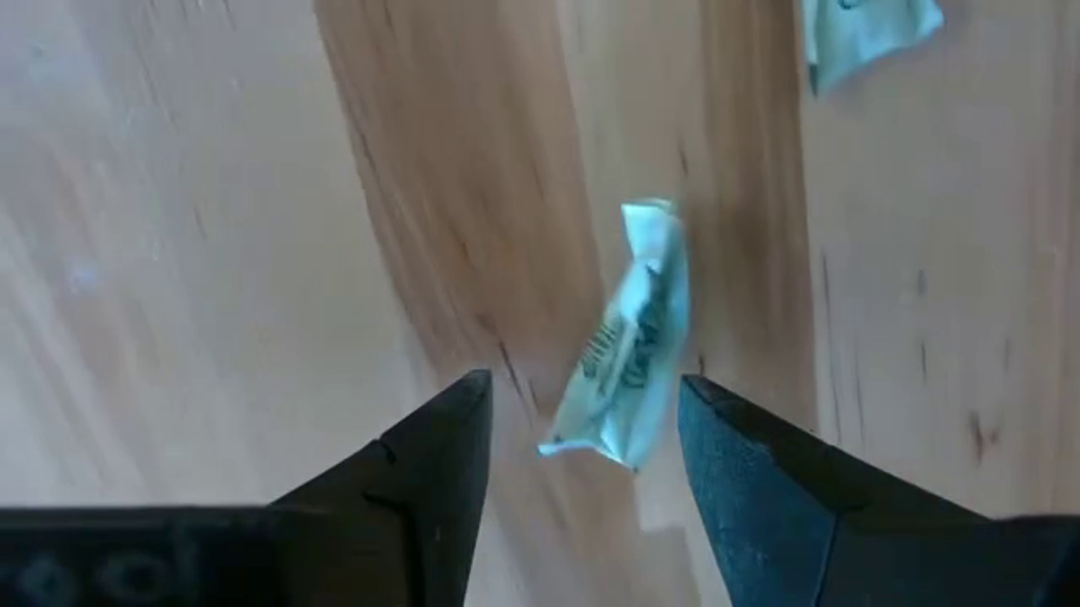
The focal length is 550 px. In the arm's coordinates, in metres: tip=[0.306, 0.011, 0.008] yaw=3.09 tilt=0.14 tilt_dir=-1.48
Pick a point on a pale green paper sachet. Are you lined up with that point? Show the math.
Pale green paper sachet: pixel (610, 418)
Going straight down, the gripper lands at: (592, 398)
Gap right in the picture: about 0.003 m
Gap up in the picture: about -0.004 m
Picture right, in the arm's axes = (cos(yaw), sin(yaw)) = (cos(3.09), sin(3.09)) = (-0.999, 0.052)
Picture up, in the arm's axes = (-sin(yaw), cos(yaw)) = (-0.052, -0.999)
Move = gap right * picture right + gap up * picture up = 0.003 * (-0.999, 0.052) + (-0.004) * (-0.052, -0.999) = (-0.003, 0.004) m
New position = tip + move = (0.306, 0.011) + (-0.003, 0.004) = (0.303, 0.015) m
Length of the move = sqrt((-0.003)^2 + 0.004^2) = 0.005 m
Lined up (within 0.02 m)? 0.005 < 0.02, so yes
